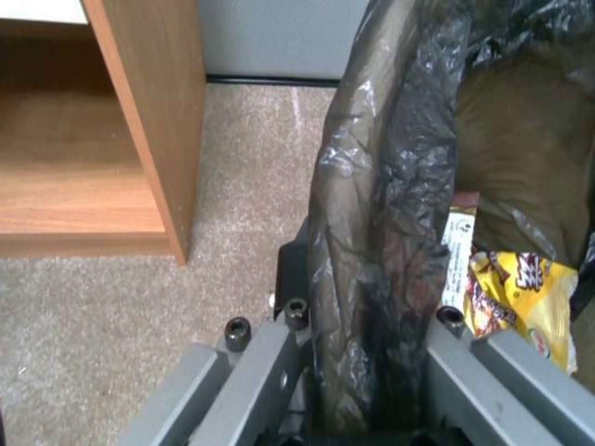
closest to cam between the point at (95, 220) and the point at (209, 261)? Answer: The point at (95, 220).
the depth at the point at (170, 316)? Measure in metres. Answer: About 0.444 meters.
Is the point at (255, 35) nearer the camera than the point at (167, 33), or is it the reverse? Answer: The point at (167, 33).
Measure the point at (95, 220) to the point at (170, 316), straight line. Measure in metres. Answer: About 0.144 meters.
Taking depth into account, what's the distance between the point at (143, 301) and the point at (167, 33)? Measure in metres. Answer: About 0.283 meters.
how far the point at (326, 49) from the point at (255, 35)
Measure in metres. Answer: About 0.153 meters.
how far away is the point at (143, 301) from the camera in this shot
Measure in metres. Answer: About 0.449 meters.
